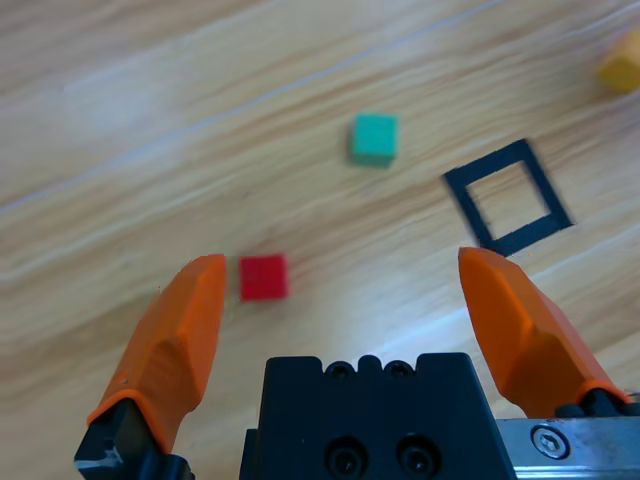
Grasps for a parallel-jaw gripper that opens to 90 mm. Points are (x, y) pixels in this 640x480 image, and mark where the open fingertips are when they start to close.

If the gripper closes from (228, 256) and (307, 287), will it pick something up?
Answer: Yes

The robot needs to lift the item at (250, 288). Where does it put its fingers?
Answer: [[233, 278], [298, 276]]

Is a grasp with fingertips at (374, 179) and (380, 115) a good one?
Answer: Yes

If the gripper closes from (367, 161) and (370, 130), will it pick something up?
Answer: No

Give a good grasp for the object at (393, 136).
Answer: [[340, 144], [402, 148]]

